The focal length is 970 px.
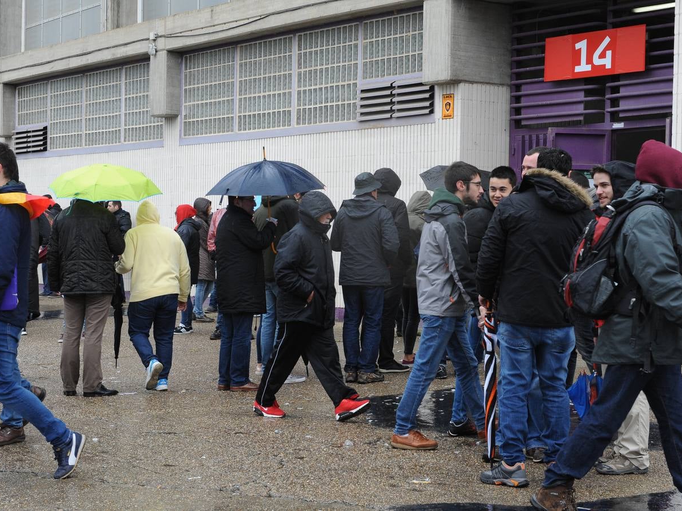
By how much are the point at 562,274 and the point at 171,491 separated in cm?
258

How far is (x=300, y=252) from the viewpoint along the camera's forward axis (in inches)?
296

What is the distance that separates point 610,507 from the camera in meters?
5.25

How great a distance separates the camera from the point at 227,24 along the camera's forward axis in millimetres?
16534

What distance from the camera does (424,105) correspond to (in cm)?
1369

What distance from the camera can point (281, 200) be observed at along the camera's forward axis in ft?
31.3

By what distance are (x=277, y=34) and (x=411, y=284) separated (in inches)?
296

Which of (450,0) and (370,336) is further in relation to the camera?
(450,0)

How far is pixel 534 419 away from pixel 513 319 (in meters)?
0.87

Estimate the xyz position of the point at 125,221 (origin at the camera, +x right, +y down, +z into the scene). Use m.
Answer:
(-2.48, -0.40, 11.25)

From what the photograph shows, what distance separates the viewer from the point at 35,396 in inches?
232

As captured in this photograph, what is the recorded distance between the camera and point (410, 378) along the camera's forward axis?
657 cm

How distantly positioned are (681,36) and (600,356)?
23.1ft

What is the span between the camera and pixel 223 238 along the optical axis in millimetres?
8776

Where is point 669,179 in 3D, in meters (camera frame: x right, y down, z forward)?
(1.68, -0.39, 4.96)

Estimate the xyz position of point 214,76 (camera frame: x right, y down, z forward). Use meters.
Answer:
(-2.27, -3.22, 17.51)

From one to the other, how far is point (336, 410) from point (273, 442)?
748 millimetres

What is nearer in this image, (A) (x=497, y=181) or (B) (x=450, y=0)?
(A) (x=497, y=181)

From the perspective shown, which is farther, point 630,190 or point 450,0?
point 450,0

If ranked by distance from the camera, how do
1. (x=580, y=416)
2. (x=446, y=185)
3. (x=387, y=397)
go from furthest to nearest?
1. (x=387, y=397)
2. (x=446, y=185)
3. (x=580, y=416)

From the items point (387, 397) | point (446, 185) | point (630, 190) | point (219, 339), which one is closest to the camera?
point (630, 190)

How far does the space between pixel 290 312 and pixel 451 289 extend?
4.83 feet

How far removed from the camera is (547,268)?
221 inches
